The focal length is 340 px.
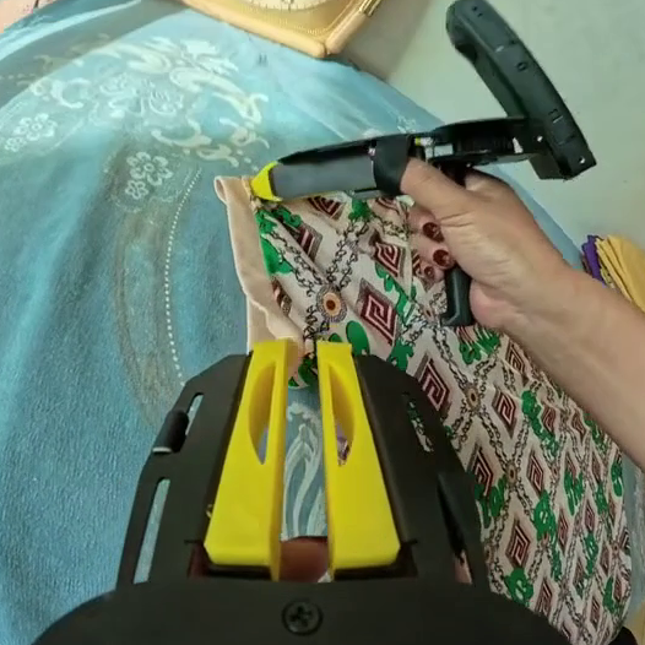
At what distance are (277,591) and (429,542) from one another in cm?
3.3

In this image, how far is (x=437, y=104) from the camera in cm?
69.8

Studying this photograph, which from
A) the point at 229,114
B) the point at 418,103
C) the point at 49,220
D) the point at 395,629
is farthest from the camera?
the point at 418,103

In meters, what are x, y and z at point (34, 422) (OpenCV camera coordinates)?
(-0.146, 0.047, 0.131)

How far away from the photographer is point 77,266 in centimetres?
18.2

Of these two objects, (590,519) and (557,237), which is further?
(557,237)

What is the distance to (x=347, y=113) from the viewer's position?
0.481 m

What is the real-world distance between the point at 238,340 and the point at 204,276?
0.053 metres

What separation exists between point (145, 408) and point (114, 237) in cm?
12.1

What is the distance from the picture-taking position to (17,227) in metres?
0.169

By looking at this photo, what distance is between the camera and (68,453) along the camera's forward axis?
134 millimetres

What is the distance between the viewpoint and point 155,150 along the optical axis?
262 millimetres

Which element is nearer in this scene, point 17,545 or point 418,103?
point 17,545

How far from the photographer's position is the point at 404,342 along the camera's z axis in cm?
29.6

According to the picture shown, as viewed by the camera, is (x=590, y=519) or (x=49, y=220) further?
(x=590, y=519)

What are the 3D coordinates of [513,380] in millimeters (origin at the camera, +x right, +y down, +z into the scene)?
(228, 65, 372)

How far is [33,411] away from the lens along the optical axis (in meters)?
0.133

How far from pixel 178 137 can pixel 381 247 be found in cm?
22.2

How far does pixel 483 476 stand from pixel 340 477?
0.881 feet

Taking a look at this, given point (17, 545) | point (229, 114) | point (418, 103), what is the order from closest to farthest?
1. point (17, 545)
2. point (229, 114)
3. point (418, 103)

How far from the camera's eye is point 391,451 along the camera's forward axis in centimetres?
8.0

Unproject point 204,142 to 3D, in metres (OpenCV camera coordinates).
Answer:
(-0.111, -0.175, 0.297)
